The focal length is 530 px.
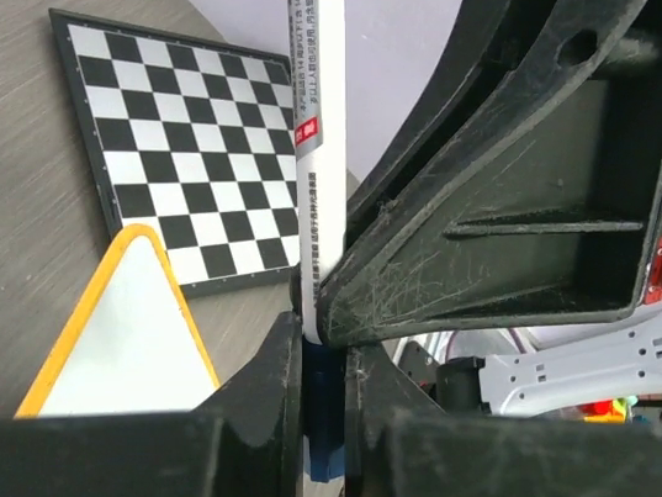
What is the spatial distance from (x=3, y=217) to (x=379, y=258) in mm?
445

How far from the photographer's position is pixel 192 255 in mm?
530

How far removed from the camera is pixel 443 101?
12.9 cm

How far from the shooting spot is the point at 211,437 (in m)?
0.04

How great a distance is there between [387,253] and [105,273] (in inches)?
6.96

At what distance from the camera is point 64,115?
521 millimetres

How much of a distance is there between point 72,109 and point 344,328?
0.51m

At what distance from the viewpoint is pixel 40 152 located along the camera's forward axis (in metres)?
0.49

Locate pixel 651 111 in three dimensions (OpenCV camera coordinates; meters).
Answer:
(0.069, -0.030, 0.115)

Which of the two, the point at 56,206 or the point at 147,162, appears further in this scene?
the point at 147,162

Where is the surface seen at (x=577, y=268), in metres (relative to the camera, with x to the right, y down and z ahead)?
(0.062, 0.005, 0.134)

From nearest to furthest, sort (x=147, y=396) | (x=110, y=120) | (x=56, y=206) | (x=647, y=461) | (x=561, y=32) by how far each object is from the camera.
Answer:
(x=647, y=461) → (x=561, y=32) → (x=147, y=396) → (x=56, y=206) → (x=110, y=120)

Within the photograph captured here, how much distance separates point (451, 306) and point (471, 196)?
26 mm

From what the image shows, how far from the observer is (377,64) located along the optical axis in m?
0.71

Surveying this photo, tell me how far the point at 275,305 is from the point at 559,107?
19.83 inches

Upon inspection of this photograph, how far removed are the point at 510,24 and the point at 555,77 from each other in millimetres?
28

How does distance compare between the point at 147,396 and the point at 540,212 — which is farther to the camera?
the point at 147,396

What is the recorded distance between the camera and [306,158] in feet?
0.35

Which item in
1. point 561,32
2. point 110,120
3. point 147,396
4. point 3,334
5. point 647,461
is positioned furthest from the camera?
point 110,120

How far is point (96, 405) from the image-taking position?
0.25 m

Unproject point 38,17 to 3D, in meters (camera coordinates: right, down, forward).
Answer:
(-0.298, -0.235, 0.544)

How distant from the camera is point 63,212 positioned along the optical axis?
19.05 inches
